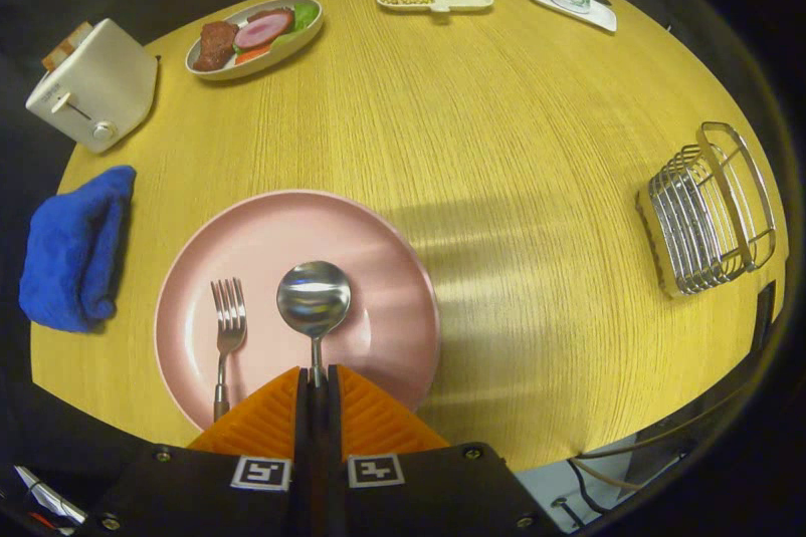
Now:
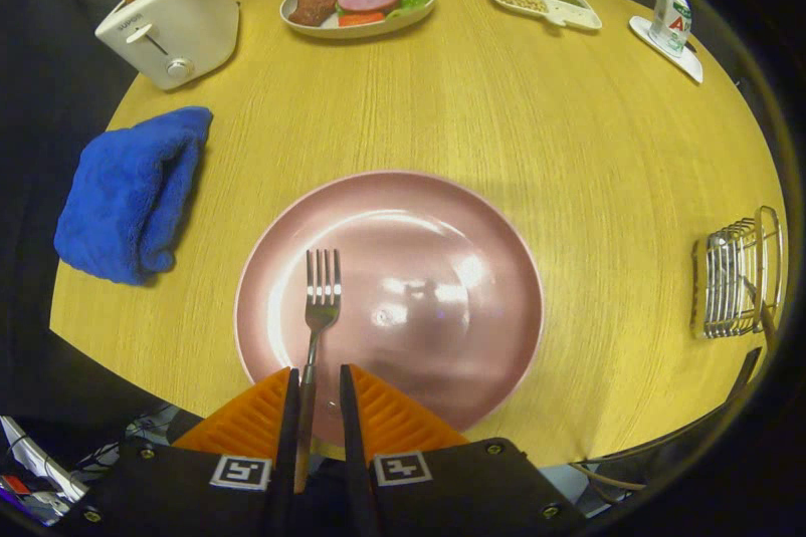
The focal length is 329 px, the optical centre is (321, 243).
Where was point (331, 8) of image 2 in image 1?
[230, 49]
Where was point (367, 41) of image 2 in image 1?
[262, 74]
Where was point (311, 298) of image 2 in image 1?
[221, 323]
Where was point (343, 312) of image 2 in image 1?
[250, 332]
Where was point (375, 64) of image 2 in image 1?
[266, 96]
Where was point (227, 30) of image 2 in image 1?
[144, 87]
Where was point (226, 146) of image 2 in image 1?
[147, 198]
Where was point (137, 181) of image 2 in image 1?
[71, 240]
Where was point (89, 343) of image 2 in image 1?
[64, 390]
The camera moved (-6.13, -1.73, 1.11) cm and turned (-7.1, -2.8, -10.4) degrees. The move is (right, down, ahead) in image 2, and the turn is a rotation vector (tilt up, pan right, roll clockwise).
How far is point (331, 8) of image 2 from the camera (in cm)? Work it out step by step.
Match in image 1: (230, 49)
Lens distortion: too large to triangulate
Estimated depth ≈ 30.6 cm
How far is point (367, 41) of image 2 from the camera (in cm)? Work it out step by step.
Match in image 1: (262, 74)
Lens distortion: too large to triangulate
Estimated depth ≈ 29.6 cm
